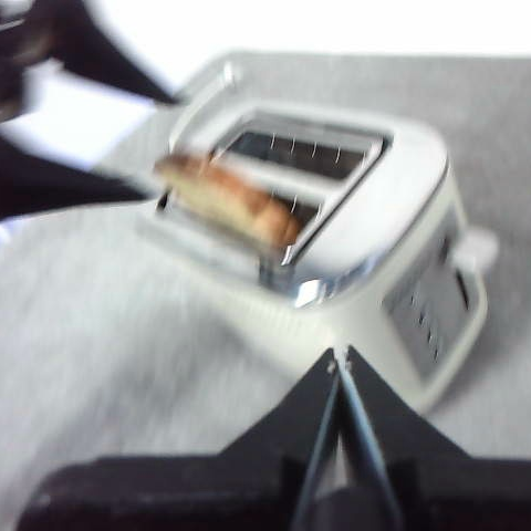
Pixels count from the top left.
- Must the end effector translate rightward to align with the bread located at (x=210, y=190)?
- No.
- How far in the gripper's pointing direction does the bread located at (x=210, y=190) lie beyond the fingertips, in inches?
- About 8.2 inches.
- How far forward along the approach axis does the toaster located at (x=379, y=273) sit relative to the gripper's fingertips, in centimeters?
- About 15.2 centimeters.
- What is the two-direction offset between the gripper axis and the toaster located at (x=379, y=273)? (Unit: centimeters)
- 2.1 centimeters to the right and 3.3 centimeters down.
